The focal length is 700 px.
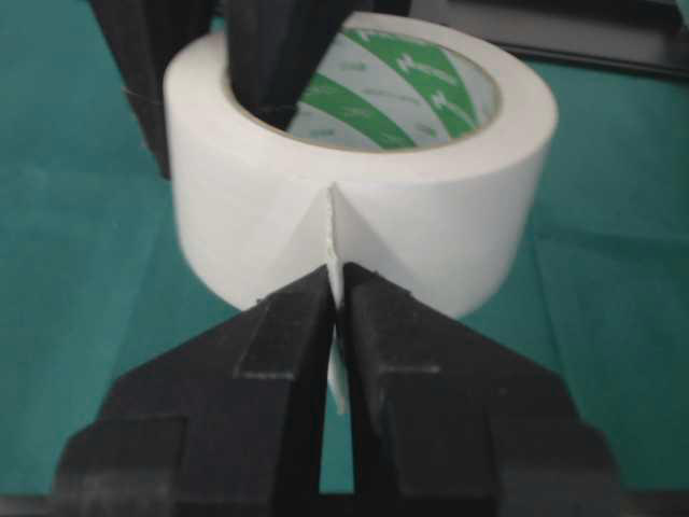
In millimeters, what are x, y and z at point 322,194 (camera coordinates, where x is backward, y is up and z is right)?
(-148, 16, -4)

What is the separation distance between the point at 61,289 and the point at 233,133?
0.268 metres

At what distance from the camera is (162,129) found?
207 millimetres

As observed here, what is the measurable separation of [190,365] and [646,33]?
738mm

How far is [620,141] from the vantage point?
22.33 inches

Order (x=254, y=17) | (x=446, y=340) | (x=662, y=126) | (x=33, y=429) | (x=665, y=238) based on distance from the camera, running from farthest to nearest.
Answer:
(x=662, y=126), (x=665, y=238), (x=33, y=429), (x=254, y=17), (x=446, y=340)

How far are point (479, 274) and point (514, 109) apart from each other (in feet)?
0.144

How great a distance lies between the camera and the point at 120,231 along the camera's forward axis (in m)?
0.427

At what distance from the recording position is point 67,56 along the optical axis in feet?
1.811

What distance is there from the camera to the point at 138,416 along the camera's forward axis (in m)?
0.079

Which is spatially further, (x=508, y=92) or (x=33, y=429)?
(x=33, y=429)

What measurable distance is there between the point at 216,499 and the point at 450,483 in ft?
0.082

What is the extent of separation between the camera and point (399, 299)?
0.126 meters

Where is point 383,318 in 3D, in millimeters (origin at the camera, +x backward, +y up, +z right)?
(-115, -8, 7)

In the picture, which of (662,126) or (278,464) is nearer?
(278,464)

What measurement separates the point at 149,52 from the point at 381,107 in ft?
0.268

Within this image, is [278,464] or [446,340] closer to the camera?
[278,464]

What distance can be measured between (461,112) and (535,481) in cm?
16.3

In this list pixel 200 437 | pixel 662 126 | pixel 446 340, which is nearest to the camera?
pixel 200 437

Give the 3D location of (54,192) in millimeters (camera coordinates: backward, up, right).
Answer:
(-443, 49, -181)

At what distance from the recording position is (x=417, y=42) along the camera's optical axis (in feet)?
0.728

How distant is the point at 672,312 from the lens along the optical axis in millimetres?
438

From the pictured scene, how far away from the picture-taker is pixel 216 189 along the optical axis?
0.163 meters
